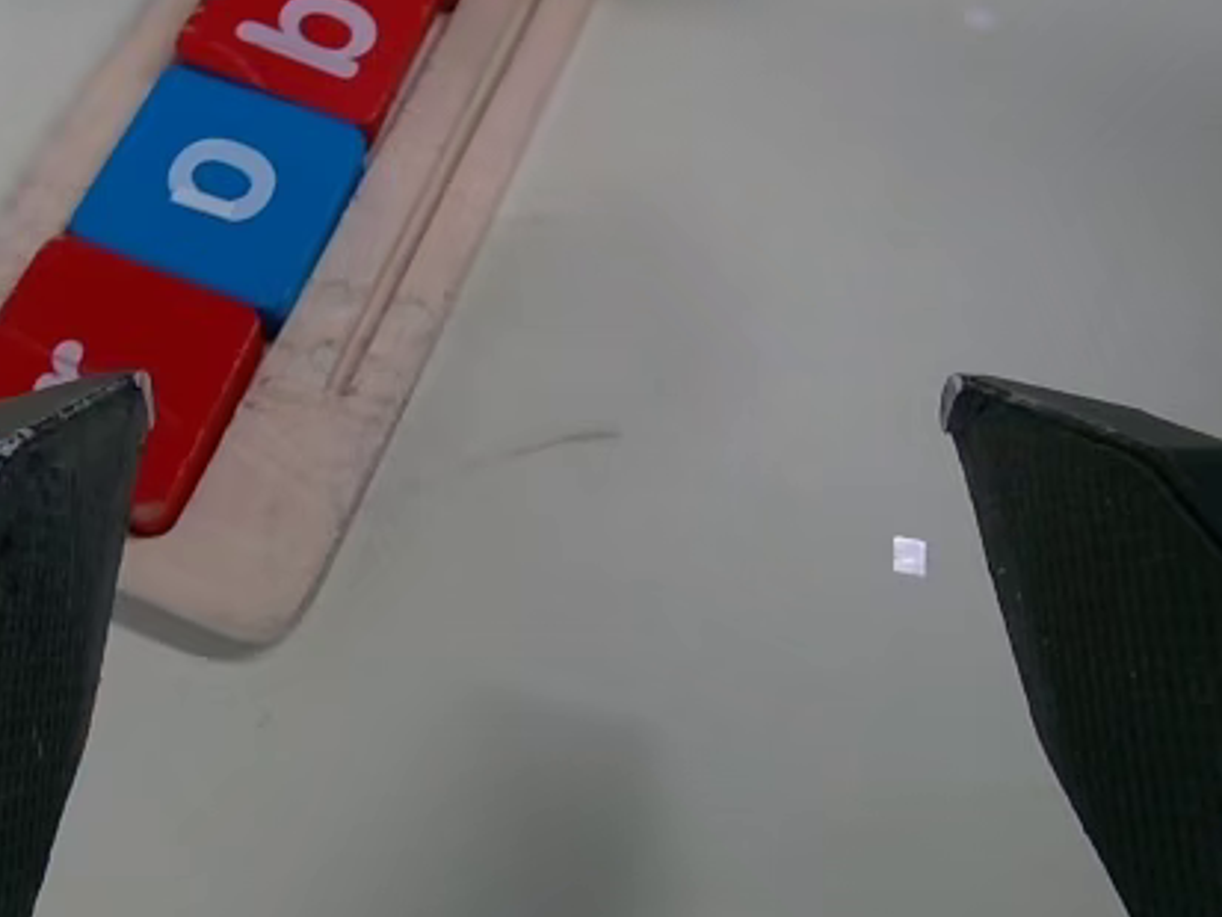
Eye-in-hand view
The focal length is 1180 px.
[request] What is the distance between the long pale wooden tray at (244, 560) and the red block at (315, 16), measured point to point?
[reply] approximately 78 mm
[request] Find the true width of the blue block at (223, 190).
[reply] approximately 31 mm
